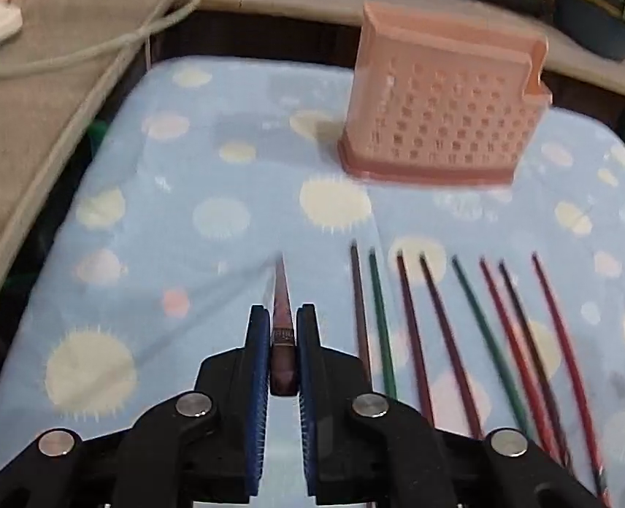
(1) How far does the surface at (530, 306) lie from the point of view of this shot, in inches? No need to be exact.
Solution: ~13 inches
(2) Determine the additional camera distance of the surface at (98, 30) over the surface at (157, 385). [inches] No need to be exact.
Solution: ~6 inches
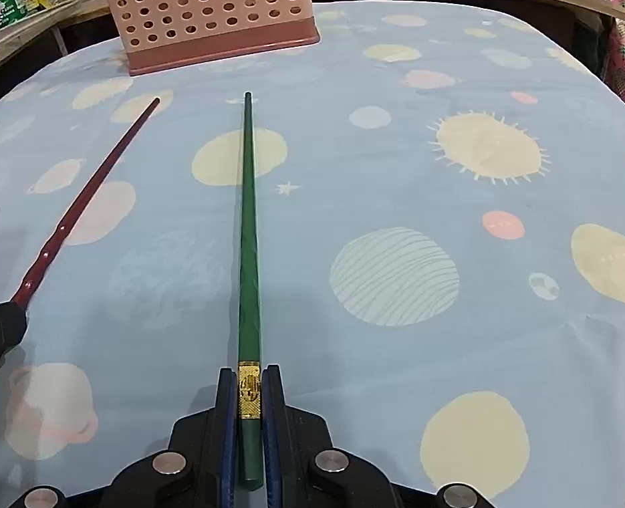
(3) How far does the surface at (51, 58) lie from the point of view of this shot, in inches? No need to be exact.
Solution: ~22 inches
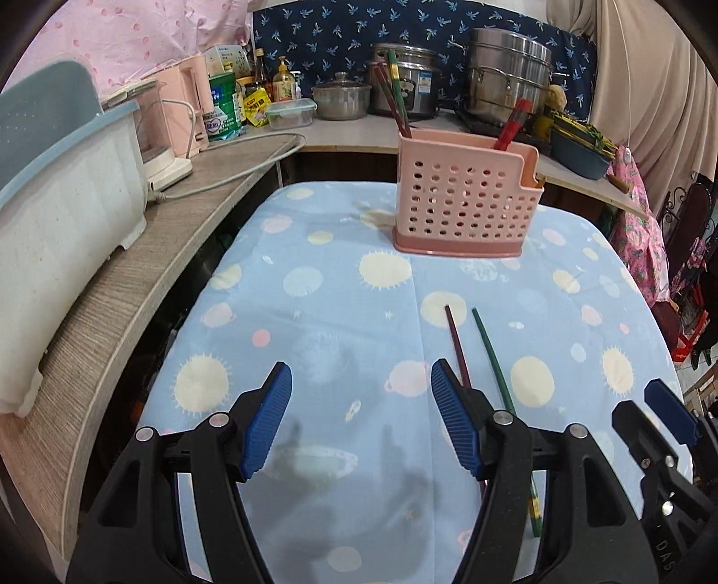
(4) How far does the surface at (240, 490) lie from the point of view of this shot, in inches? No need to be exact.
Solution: ~6 inches
